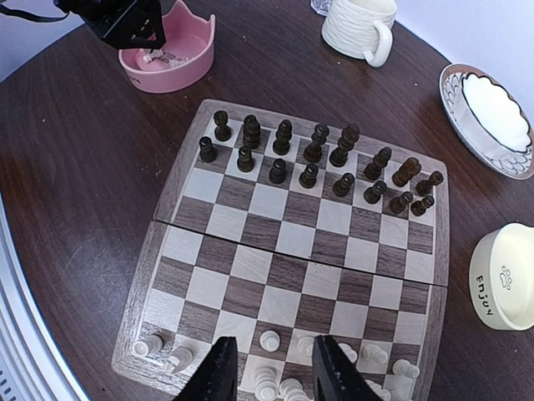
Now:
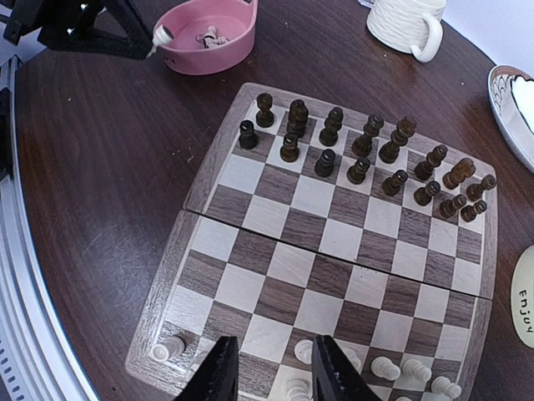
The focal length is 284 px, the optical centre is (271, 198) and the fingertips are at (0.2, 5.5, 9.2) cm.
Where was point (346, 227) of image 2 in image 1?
[300, 228]
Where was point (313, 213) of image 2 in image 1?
[269, 217]
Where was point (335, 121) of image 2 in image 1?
[285, 133]
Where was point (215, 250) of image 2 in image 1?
[183, 255]
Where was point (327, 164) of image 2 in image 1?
[279, 172]
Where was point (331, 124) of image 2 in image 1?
[281, 136]
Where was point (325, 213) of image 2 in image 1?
[280, 216]
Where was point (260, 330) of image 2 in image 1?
[228, 324]
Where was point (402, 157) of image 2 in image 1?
[352, 160]
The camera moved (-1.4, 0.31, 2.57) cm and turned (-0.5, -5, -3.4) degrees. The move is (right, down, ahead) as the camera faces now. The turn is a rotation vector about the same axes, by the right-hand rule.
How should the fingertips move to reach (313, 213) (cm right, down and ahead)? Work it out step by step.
Same point in image 1: (269, 217)
Lens distortion: small
Corrected for the turn = (269, 217) rotated by (0.5, 5, 3.4) degrees = (293, 215)
Disparity in x = 293 − 313 = -20 px
Pixels from centre = 293 − 271 = 22 px
Depth = (focal length × move right − pixels from centre × move ahead) ÷ disparity = (284 × (-1.4) − 22 × 2.57) ÷ (-20) = (-397.6 − 56.54) ÷ (-20) = -454.14 ÷ (-20) = 22.7 cm
Right of the camera = (x − centre x) × depth ÷ focal length = (313 − 271) × 22.7 ÷ 284 = 3.4 cm
Down from the camera = (y − centre y) × depth ÷ focal length = (213 − 198) × 22.7 ÷ 284 = 1.2 cm
From the fingertips = (right, down, depth) − fingertips = (3.4, 1.2, 22.7) − (0.2, 5.5, 9.2) = (3.2, -4.3, 13.5) cm
Between the fingers? no
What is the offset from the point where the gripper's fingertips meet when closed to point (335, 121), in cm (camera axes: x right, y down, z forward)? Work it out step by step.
Same point in image 1: (285, 133)
Lens distortion: too large to triangulate
Depth ≈ 21.3 cm
Right of the camera ≈ 5.1 cm
Down from the camera ≈ -6.0 cm
From the fingertips = (right, down, depth) − fingertips = (5.1, -6.0, 21.3) − (0.2, 5.5, 9.2) = (4.9, -11.5, 12.1) cm
Between the fingers? no
